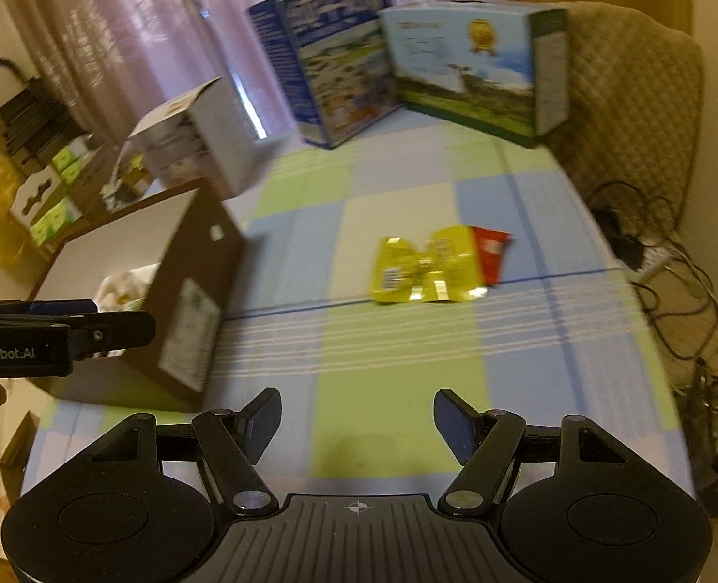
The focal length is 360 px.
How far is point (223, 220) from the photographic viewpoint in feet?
1.379

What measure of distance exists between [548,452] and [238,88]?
1.660 meters

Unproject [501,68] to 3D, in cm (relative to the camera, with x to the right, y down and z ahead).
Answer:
(18.7, -29.8, 38.8)

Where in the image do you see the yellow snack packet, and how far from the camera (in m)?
(431, 265), 0.350 m

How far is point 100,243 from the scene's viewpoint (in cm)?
47.4

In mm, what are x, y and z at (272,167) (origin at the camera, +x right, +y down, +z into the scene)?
(-151, -220, 601)

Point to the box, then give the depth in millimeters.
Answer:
(189, 283), 343 millimeters

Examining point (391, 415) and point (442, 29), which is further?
point (442, 29)

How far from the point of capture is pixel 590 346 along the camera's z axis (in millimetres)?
266

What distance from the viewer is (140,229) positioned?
0.455m

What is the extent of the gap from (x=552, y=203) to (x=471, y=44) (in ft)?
0.806

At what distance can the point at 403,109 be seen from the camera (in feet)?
2.022

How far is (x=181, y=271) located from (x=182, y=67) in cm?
148.4

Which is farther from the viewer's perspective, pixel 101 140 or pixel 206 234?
pixel 101 140

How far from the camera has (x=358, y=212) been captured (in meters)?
0.456

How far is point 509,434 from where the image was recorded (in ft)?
0.264

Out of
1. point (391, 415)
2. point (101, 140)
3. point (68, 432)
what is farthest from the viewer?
point (101, 140)

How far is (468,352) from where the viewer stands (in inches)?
11.78

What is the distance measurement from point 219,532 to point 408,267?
32.8cm
